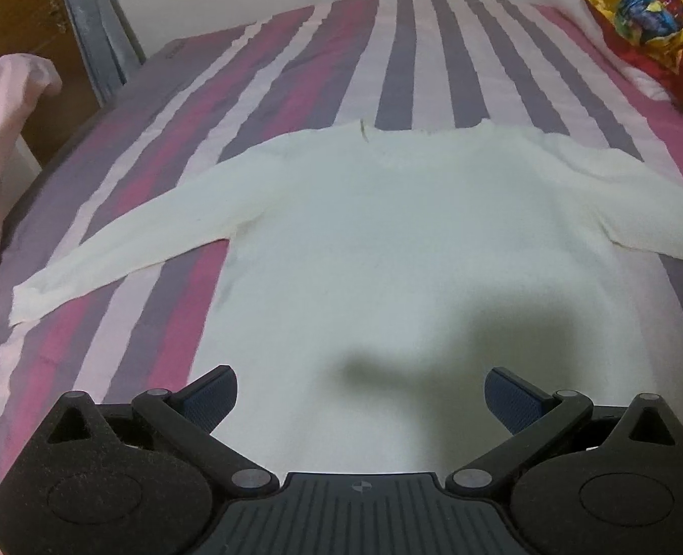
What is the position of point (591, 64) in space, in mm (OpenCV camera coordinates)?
(489, -428, 535)

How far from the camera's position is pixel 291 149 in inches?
17.78

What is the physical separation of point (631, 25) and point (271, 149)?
674 millimetres

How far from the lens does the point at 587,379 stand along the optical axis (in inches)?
9.08

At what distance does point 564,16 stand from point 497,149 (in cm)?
80.7

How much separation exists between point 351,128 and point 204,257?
0.248 m

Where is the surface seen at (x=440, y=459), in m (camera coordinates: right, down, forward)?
(0.064, 0.121, 0.223)

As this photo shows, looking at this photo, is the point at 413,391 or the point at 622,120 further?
the point at 622,120

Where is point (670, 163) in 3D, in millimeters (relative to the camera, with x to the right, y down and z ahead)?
(446, -157, 348)

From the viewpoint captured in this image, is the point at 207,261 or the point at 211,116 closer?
the point at 207,261

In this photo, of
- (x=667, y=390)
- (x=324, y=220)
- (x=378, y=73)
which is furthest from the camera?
(x=378, y=73)

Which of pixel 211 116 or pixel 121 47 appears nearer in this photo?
pixel 211 116

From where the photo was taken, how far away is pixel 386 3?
865 millimetres

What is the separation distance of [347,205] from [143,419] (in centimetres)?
31.9

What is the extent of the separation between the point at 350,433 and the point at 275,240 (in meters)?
0.199

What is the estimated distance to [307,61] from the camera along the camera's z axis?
660mm

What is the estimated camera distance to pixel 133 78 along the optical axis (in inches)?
34.43

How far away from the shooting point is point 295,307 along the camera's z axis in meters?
0.314

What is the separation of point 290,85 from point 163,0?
35.86 inches

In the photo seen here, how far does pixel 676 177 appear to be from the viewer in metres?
0.333

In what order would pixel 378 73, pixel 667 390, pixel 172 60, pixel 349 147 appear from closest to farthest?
pixel 667 390
pixel 349 147
pixel 378 73
pixel 172 60

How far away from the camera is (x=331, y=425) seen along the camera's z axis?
250 mm

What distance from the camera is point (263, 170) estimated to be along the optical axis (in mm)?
435
